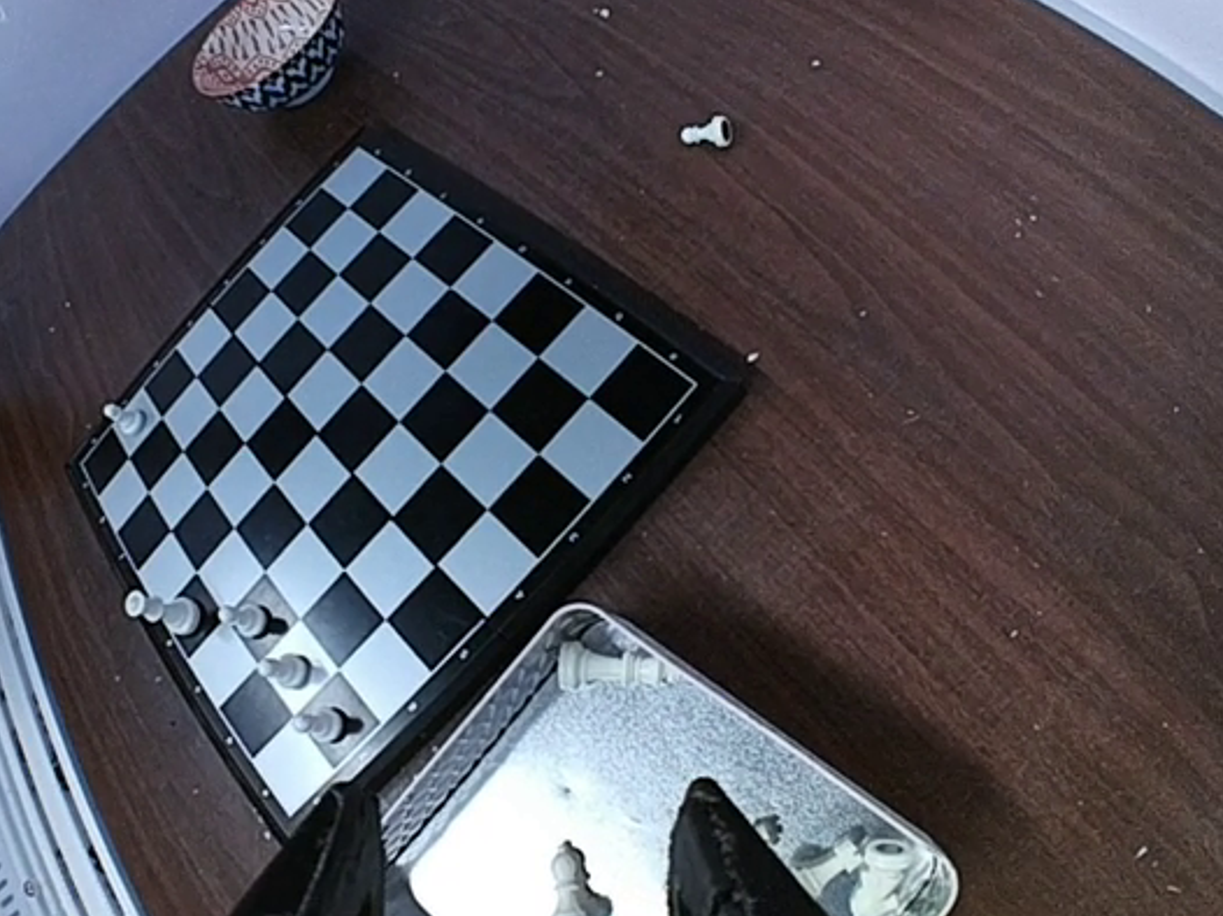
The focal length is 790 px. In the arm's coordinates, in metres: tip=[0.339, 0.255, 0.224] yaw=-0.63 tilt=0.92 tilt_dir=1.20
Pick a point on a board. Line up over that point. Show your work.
Board: pixel (417, 412)
Spot straight below the gripper: (701, 773)
Error right in the picture ~ -0.112 m
Error up in the picture ~ 0.162 m
Picture right, in the arm's axes = (cos(yaw), sin(yaw)) = (cos(-0.63), sin(-0.63)) = (0.808, -0.589)
Picture up, in the arm's axes = (-sin(yaw), cos(yaw)) = (0.589, 0.808)
Move = error right * picture right + error up * picture up = -0.112 * (0.808, -0.589) + 0.162 * (0.589, 0.808) = (0.005, 0.197) m
Goal = tip + move = (0.339, 0.255) + (0.005, 0.197) = (0.344, 0.452) m
Distance to move = sqrt(0.005**2 + 0.197**2) = 0.197 m
Already lined up (within 0.02 m)? 0.197 >= 0.02, so no
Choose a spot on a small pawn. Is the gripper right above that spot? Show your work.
Small pawn: pixel (180, 612)
Spot straight below the gripper: (701, 773)
Error right in the picture ~ -0.238 m
Error up in the picture ~ 0.073 m
Picture right, in the arm's axes = (cos(yaw), sin(yaw)) = (cos(-0.63), sin(-0.63)) = (0.808, -0.589)
Picture up, in the arm's axes = (-sin(yaw), cos(yaw)) = (0.589, 0.808)
Move = error right * picture right + error up * picture up = -0.238 * (0.808, -0.589) + 0.073 * (0.589, 0.808) = (-0.149, 0.199) m
Goal = tip + move = (0.339, 0.255) + (-0.149, 0.199) = (0.190, 0.454) m
Distance to move = sqrt((-0.149)**2 + 0.199**2) = 0.249 m
Lined up (within 0.02 m)? 0.249 >= 0.02, so no
